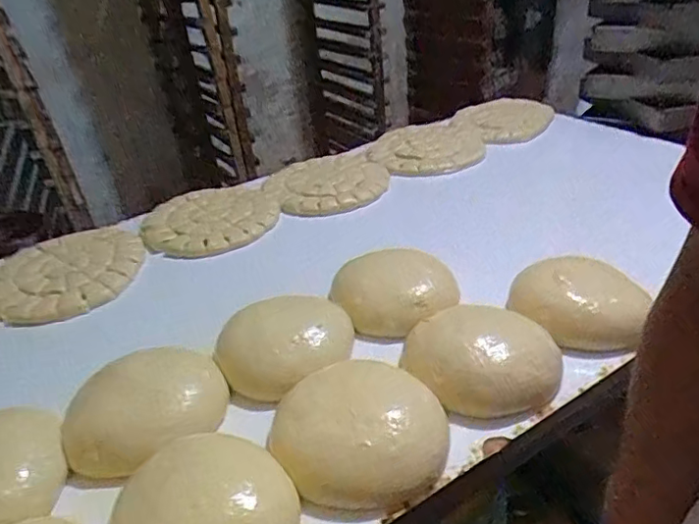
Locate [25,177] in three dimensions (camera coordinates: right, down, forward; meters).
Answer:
(-1.077, -0.282, 1.866)

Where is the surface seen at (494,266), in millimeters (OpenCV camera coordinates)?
(408, 12, 1583)

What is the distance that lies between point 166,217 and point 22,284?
12.62 inches

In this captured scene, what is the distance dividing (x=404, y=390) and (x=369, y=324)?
18.5cm

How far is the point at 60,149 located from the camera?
6.013 ft

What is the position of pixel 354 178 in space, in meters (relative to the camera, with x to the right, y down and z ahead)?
(0.013, -0.200, 1.341)

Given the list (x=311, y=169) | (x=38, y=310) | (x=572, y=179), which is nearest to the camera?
(x=38, y=310)

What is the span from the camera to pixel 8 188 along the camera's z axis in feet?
6.19

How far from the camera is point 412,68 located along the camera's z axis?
238.0 centimetres

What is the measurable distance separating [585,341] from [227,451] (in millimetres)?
510

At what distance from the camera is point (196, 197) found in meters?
1.31

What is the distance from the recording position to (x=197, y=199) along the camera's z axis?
4.256 ft

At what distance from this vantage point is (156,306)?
1.15 metres

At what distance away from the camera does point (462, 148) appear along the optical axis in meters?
1.42

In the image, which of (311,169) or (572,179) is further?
(572,179)

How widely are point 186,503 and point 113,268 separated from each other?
0.64 metres

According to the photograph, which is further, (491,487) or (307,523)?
(491,487)

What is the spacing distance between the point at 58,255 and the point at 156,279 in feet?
0.66

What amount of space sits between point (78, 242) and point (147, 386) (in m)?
0.56

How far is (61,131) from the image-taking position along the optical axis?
1.76 m

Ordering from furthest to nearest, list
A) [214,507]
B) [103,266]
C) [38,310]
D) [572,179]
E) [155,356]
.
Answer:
1. [572,179]
2. [103,266]
3. [38,310]
4. [155,356]
5. [214,507]

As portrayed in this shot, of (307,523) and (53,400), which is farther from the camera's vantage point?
(53,400)

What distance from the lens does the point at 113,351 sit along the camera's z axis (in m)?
1.16
